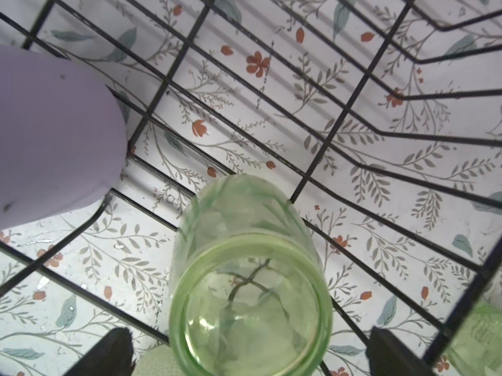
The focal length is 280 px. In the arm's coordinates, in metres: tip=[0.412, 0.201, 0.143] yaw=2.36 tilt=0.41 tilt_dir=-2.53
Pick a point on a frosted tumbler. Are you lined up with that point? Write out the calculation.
Frosted tumbler: pixel (252, 309)
Spot straight below the gripper: (245, 325)
Offset right in the image ≈ 0.003 m
Offset up in the image ≈ 0.006 m
Image right, in the arm's axes = (cos(yaw), sin(yaw)) = (cos(2.36), sin(2.36)) = (-0.710, 0.704)
Image up, in the arm's axes = (-sin(yaw), cos(yaw)) = (-0.704, -0.710)
Move = offset right × image right + offset up × image up = 0.003 × (-0.710, 0.704) + 0.006 × (-0.704, -0.710) = (-0.006, -0.002) m
New position = tip + move = (0.412, 0.201) + (-0.006, -0.002) = (0.406, 0.199) m
Length of the move = √((-0.006)² + (-0.002)²) = 0.006 m
Lined up (within 0.02 m)? 0.006 < 0.02, so yes
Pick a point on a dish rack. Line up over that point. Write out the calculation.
Dish rack: pixel (446, 325)
Spot straight below the gripper: (245, 325)
Offset right in the image ≈ 0.077 m
Offset up in the image ≈ -0.002 m
Image right, in the arm's axes = (cos(yaw), sin(yaw)) = (cos(2.36), sin(2.36)) = (-0.710, 0.704)
Image up, in the arm's axes = (-sin(yaw), cos(yaw)) = (-0.704, -0.710)
Move = offset right × image right + offset up × image up = 0.077 × (-0.710, 0.704) + (-0.002) × (-0.704, -0.710) = (-0.053, 0.056) m
New position = tip + move = (0.412, 0.201) + (-0.053, 0.056) = (0.359, 0.257) m
Length of the move = √((-0.053)² + 0.056²) = 0.077 m
Lined up before moving (within 0.02 m)? 0.077 ≥ 0.02, so no
